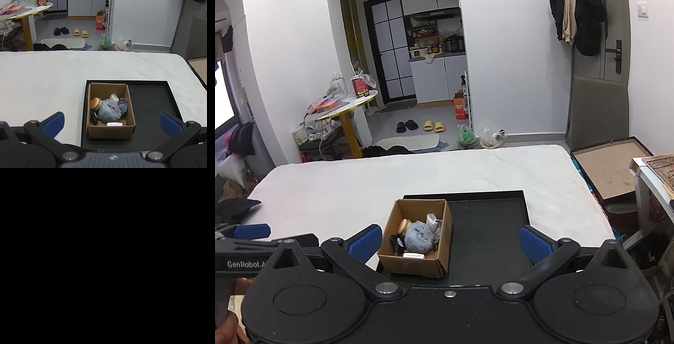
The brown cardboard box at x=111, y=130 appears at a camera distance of 45 centimetres.
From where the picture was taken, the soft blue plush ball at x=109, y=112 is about 51 centimetres away.
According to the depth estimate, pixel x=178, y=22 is 171 centimetres from the camera.
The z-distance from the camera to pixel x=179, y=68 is 86 centimetres.
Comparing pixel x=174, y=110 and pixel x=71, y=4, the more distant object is pixel x=71, y=4.
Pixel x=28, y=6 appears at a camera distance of 108 centimetres.
